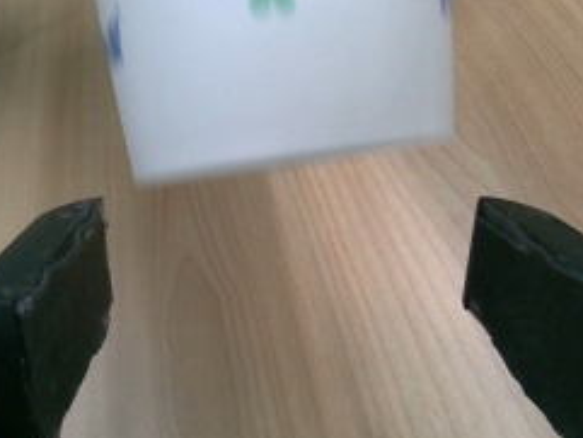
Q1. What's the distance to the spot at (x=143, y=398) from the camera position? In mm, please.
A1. 187 millimetres

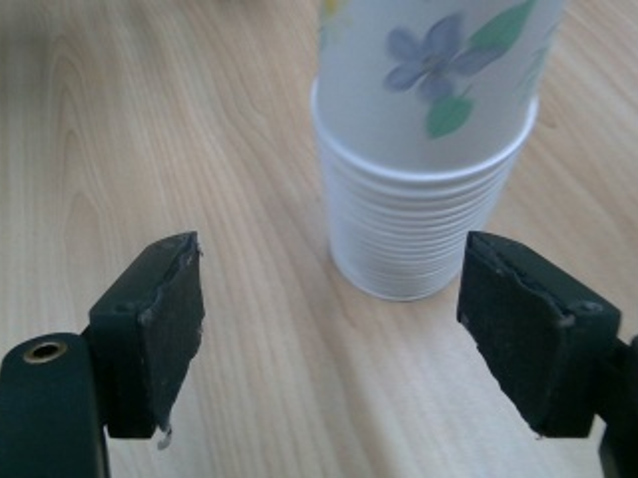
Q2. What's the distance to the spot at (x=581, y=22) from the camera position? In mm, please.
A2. 301 millimetres

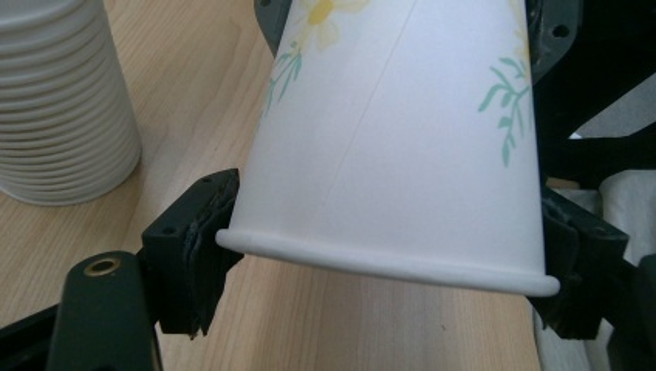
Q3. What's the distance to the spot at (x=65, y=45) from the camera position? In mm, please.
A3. 119 millimetres

